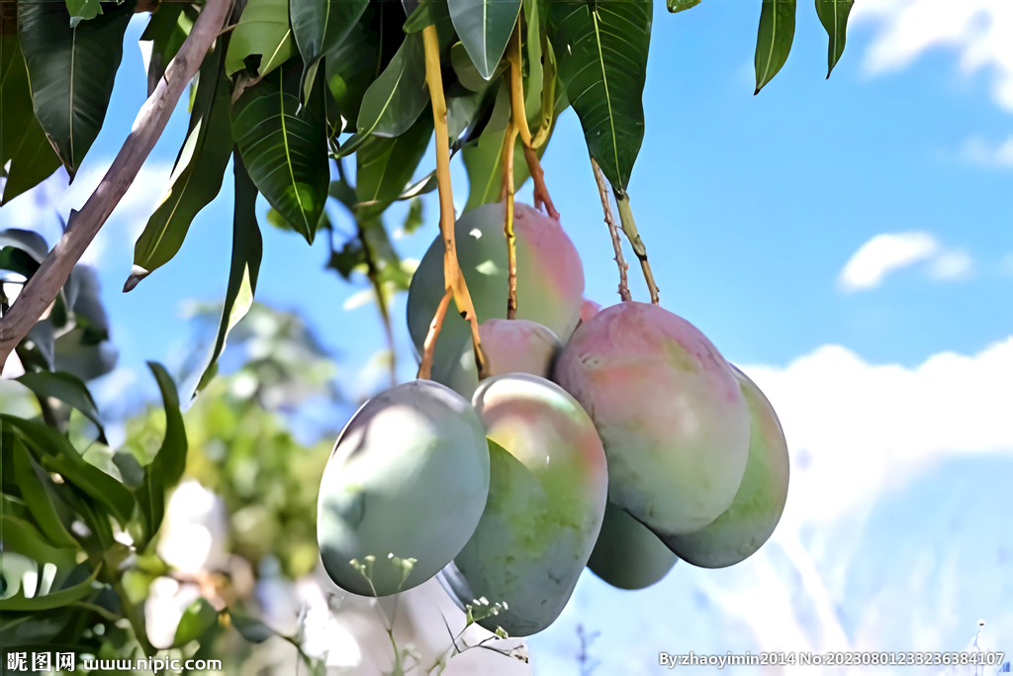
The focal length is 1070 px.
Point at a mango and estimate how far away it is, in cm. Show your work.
Pixel: (533, 501)
Endpoints: (524, 634), (543, 379)
Size in pixels = √((543 - 524)² + (634 - 379)²) = 256 px
Physical size ≈ 11.1 cm
Depth = focal length · physical size / size in pixels = 1070 · 11.1 / 256 = 46.4 cm
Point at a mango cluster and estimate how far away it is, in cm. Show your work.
Pixel: (548, 442)
Endpoints: (325, 471), (775, 415)
Size in pixels = √((775 - 325)² + (471 - 415)²) = 453 px
Physical size ≈ 20.7 cm
Depth = focal length · physical size / size in pixels = 1070 · 20.7 / 453 = 48.9 cm
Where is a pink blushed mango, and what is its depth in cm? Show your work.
Pixel: (660, 414)
Endpoints: (608, 308), (710, 521)
Size in pixels = √((710 - 608)² + (521 - 308)²) = 236 px
Physical size ≈ 10.9 cm
Depth = focal length · physical size / size in pixels = 1070 · 10.9 / 236 = 49.4 cm
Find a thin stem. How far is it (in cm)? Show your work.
Pixel: (447, 208)
Endpoints: (428, 26), (480, 375)
Size in pixels = √((480 - 428)² + (375 - 26)²) = 353 px
Physical size ≈ 17.0 cm
Depth = focal length · physical size / size in pixels = 1070 · 17.0 / 353 = 51.5 cm
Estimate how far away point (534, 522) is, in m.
0.461
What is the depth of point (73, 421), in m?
0.692
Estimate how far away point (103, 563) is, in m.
0.693
